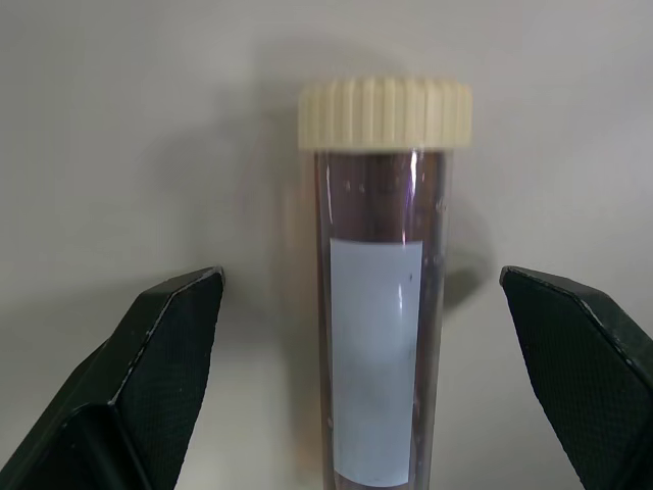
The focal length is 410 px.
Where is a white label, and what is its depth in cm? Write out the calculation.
Location: (374, 276)
Edge pixels: (331, 362), (414, 365)
Apparent size = √((414 - 331)² + (365 - 362)²) = 83 px
Real size ≈ 1.7 cm
Distance from the camera = focal length · real size / apparent size = 410 · 1.7 / 83 = 8.4 cm
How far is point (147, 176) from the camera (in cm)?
9.8
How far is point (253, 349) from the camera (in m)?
0.11
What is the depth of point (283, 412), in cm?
11.7
